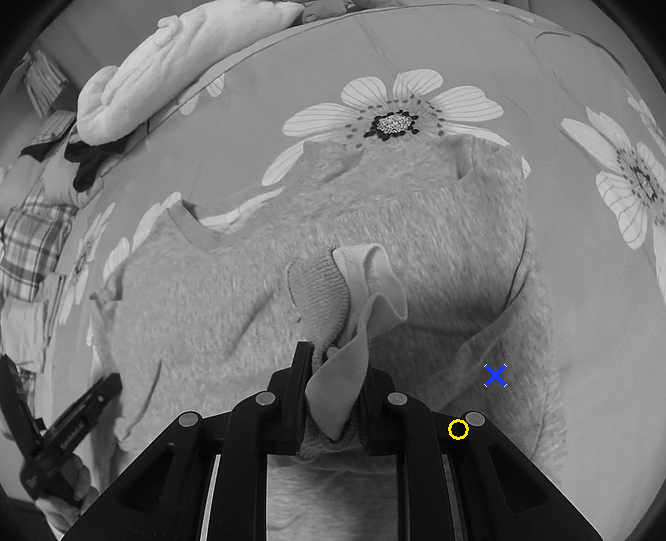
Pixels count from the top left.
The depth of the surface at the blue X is 9 cm.
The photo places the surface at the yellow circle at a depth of 6 cm.
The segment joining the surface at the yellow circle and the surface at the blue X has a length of 4 cm.
